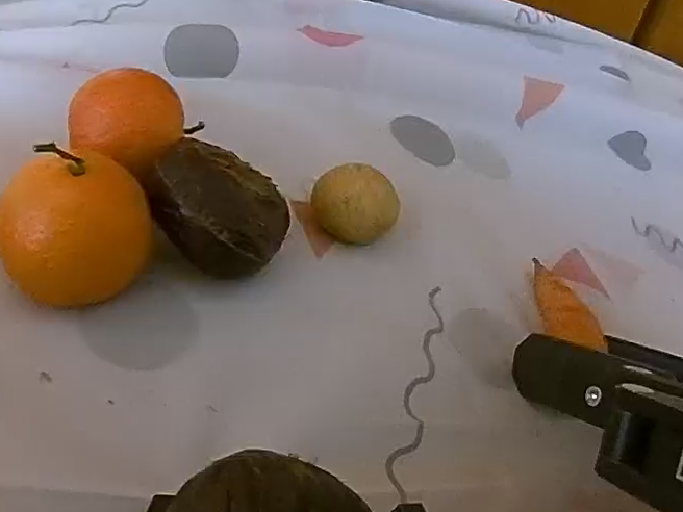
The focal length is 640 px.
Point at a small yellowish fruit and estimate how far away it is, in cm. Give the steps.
Pixel: (354, 204)
Edge pixels: (336, 166), (373, 241)
Size in the image = √((373 − 336)² + (241 − 166)²) = 84 px
Real size ≈ 2.6 cm
Distance from the camera = focal length × real size / size in the image = 640 × 2.6 / 84 = 19.8 cm
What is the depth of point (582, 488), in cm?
15.3
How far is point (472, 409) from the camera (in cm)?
16.4
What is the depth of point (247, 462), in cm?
10.8
